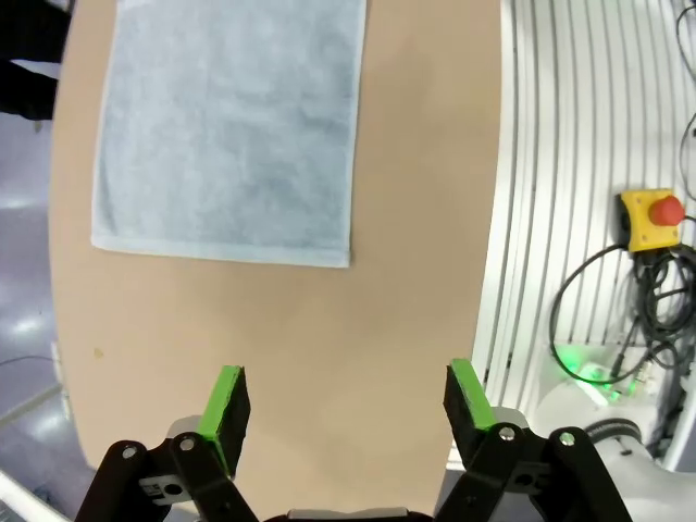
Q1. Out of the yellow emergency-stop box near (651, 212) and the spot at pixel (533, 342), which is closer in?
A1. the yellow emergency-stop box near (651, 212)

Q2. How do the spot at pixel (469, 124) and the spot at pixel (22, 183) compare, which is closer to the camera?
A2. the spot at pixel (469, 124)

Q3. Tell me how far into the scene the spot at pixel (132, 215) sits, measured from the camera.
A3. about 17.3 inches

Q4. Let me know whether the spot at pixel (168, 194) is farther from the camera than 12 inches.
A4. yes

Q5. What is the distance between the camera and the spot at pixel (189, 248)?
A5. about 17.0 inches

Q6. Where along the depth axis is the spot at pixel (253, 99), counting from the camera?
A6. about 15.2 inches

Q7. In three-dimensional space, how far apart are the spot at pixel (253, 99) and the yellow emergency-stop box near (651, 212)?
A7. about 19.6 inches

